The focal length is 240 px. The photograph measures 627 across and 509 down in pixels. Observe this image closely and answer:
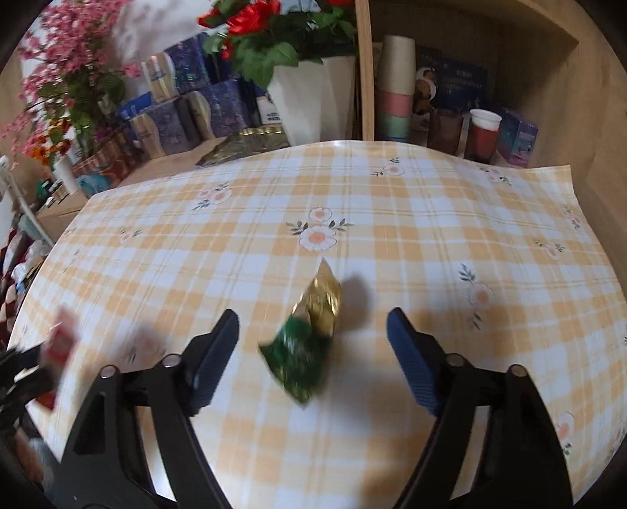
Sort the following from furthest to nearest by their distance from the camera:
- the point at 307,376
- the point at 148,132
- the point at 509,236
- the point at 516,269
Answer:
the point at 148,132 > the point at 509,236 > the point at 516,269 > the point at 307,376

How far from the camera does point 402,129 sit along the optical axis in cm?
36.9

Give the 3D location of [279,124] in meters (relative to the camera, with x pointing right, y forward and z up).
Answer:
(-0.094, 0.593, 0.345)

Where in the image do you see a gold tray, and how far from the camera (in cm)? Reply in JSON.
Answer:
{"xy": [243, 145], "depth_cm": 52.8}

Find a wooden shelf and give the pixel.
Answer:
(516, 72)

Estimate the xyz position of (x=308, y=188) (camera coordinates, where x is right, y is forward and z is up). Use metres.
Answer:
(-0.007, 0.318, 0.084)

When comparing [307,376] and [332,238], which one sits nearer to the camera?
[307,376]

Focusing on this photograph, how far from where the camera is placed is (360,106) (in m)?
0.35

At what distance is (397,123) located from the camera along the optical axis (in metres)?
0.36

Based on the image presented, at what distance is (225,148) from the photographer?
0.53 m

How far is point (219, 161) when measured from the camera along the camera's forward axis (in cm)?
48.0

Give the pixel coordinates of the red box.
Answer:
(63,341)

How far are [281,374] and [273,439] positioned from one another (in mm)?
53

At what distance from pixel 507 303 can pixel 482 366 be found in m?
0.07

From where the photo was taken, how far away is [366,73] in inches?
10.81

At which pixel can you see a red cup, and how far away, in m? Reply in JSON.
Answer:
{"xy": [482, 135], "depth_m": 0.335}

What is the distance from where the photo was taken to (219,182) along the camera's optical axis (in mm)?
363

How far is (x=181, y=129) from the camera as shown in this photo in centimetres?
53.8

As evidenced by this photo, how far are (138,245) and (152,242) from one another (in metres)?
0.03

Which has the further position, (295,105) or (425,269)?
(295,105)

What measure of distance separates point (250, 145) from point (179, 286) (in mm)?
411
